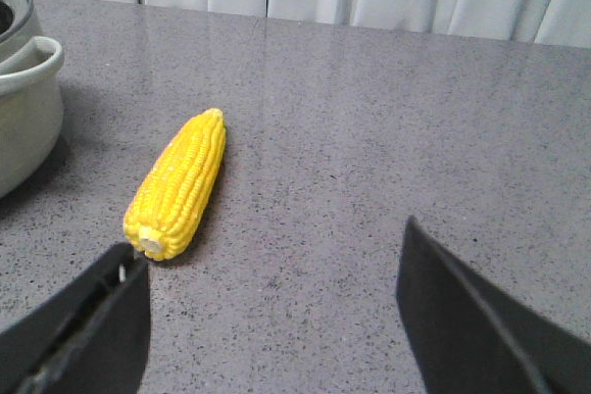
| closest to end effector among the pot at (0, 102) and the corn at (167, 205) | The corn. |
